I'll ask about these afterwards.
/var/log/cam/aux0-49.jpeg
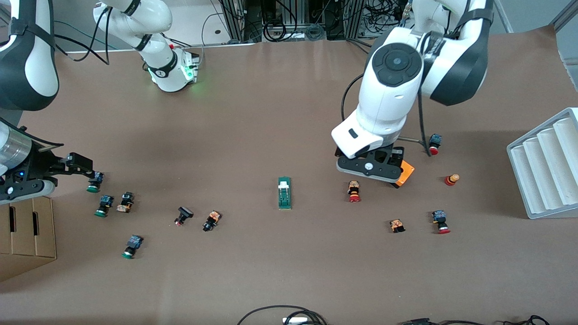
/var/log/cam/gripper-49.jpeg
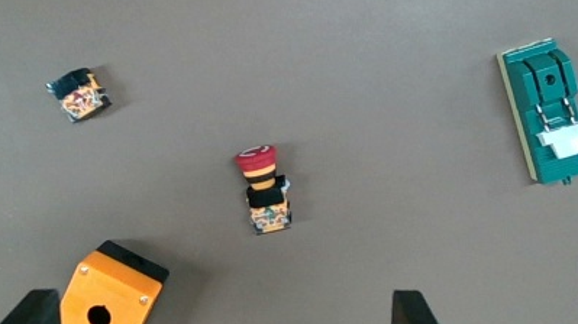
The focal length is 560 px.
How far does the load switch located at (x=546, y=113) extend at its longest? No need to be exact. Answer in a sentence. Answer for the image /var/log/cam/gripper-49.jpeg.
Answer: The actual length of the load switch located at (x=546, y=113) is close to 12 centimetres.
